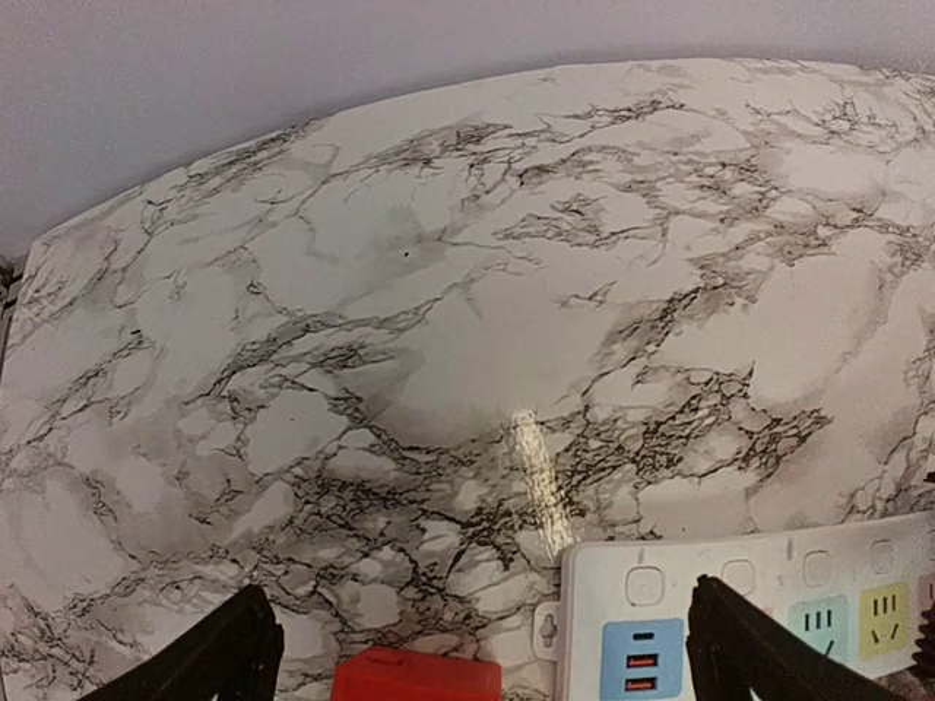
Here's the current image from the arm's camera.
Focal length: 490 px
Operator: From the camera's view, which side of the red plug cube at (x=382, y=672) should you push, left or right, to slide it away from the long power strip?
Robot: right
Operator: In a Ken Burns effect going from the red plug cube at (x=382, y=672) to the long power strip, does the view drift left or right?
Robot: right
